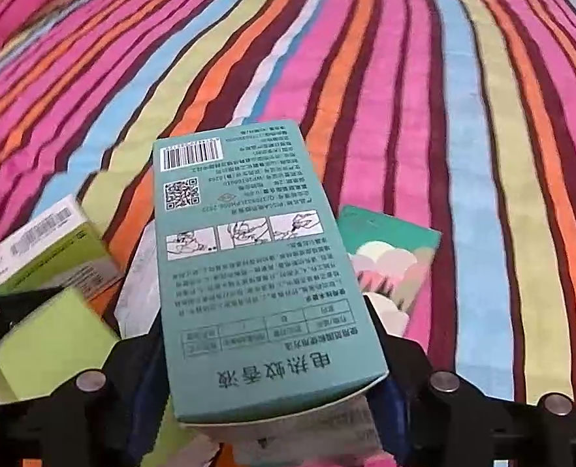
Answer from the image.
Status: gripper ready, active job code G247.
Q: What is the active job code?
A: The active job code is G247.
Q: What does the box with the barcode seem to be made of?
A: It seems to be made of thin printed cardboard.
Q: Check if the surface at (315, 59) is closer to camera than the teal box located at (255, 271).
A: No
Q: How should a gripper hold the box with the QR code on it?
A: Grip it gently by its two opposite sides so the box doesn't get crushed.
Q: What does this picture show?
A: A teal box printed with Chinese text, a barcode and a QR code is near a dark gripper, with other packages around it on a colorful striped surface.
